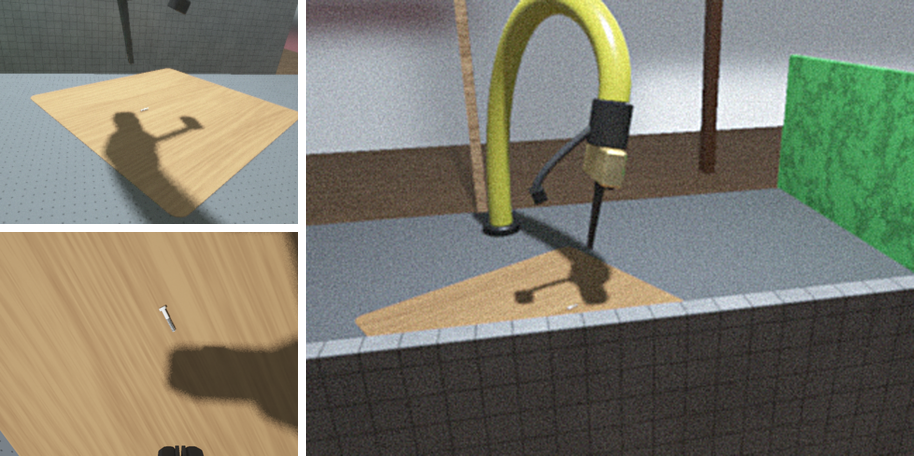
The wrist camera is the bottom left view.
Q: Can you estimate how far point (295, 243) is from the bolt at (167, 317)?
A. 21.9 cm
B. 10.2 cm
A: B.
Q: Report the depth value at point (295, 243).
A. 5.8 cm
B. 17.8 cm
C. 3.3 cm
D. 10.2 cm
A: B.
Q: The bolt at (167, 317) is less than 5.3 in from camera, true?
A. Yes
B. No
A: B.
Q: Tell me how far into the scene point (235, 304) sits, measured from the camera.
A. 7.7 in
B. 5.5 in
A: A.
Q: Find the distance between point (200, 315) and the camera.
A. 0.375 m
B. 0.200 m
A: B.
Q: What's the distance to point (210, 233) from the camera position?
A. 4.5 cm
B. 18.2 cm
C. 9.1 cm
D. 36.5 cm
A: B.
